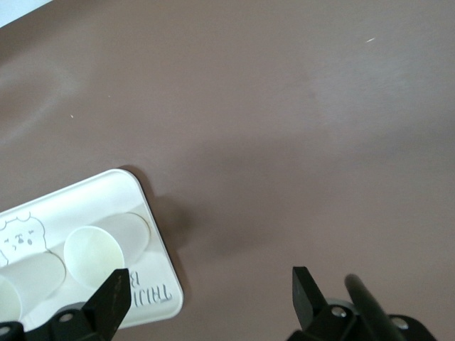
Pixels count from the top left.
**Quick check: is the hand left or right of the white cup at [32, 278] in the frame? Answer in JSON.**
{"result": "right"}

**With the gripper camera fixed, should the tray at [111, 193] be shifted right or left to centre it horizontally? Answer in JSON.**
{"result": "right"}

**The white cup is the goal: which vertical direction on screen gets the tray at [111, 193] there? Answer in JSON.**
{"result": "down"}

